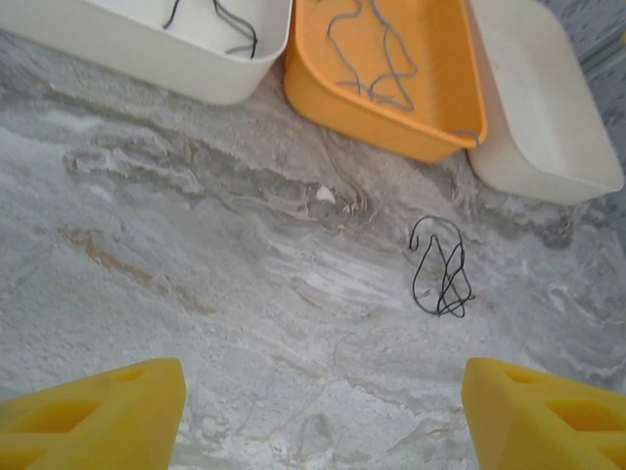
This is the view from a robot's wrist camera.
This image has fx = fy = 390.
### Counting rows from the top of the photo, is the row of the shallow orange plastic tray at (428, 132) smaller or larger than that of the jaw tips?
smaller

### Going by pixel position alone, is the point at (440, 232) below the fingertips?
no

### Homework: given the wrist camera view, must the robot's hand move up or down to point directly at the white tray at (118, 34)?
up

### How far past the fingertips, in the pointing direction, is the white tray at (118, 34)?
247 mm

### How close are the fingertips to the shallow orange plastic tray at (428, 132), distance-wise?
348 mm

